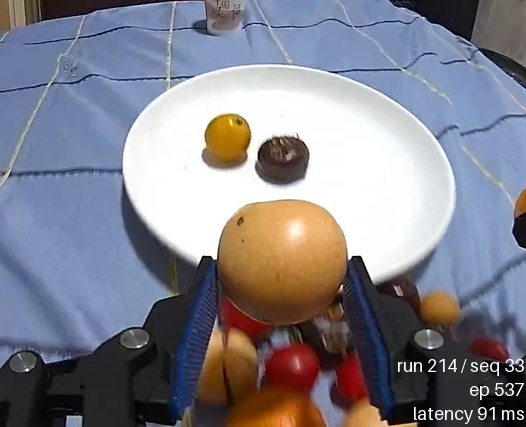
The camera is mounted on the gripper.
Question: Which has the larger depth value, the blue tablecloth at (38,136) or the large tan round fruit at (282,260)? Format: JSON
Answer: {"value": "blue tablecloth"}

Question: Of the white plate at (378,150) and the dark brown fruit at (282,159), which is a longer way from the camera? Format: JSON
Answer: {"value": "white plate"}

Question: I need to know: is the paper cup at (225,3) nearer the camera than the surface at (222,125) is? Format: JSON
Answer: {"value": false}

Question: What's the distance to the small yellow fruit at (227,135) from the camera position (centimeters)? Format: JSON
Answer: {"value_cm": 28.4}

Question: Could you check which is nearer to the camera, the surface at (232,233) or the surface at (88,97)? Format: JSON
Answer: {"value": "surface at (232,233)"}

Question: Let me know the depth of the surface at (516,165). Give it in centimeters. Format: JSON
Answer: {"value_cm": 33.9}

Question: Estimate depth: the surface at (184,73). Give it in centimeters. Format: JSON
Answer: {"value_cm": 42.6}

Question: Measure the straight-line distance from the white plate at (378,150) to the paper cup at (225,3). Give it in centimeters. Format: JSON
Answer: {"value_cm": 31.8}

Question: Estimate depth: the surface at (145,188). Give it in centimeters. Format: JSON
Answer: {"value_cm": 25.1}

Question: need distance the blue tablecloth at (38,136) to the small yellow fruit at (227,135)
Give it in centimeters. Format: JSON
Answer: {"value_cm": 20.3}

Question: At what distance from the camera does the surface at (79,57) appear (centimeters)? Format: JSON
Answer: {"value_cm": 44.5}

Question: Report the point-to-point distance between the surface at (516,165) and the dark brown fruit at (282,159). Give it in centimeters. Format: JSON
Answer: {"value_cm": 26.1}

